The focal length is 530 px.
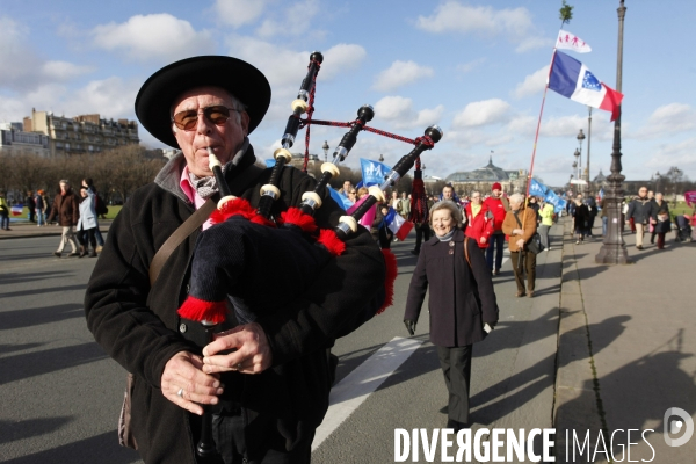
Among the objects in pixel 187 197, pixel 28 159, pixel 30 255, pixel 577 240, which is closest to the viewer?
pixel 187 197

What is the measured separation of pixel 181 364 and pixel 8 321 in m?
7.01

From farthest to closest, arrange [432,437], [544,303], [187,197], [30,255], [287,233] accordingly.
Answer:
[30,255], [544,303], [432,437], [187,197], [287,233]

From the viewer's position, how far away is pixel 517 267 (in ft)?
31.7

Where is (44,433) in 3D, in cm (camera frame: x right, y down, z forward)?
(-225, 149, 395)

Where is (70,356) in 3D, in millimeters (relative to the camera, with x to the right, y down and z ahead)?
(-3019, 1355, 5781)

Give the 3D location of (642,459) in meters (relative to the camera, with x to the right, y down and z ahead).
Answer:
(2.00, 1.55, 3.61)

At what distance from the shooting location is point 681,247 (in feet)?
59.7

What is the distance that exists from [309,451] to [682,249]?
62.2 feet

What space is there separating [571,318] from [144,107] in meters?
7.20

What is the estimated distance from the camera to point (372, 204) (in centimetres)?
185

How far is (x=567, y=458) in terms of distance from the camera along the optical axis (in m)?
3.70

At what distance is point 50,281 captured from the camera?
33.7 feet

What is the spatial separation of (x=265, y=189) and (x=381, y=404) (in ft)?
11.0

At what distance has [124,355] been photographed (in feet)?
5.52

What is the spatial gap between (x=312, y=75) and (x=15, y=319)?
7.02m

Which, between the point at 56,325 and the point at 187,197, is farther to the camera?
the point at 56,325

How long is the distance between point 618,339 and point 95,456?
226 inches

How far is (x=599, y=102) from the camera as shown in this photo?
11812 millimetres

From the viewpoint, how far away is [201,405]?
5.07 feet

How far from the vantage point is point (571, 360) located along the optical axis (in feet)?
18.9

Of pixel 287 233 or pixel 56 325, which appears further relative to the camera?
pixel 56 325
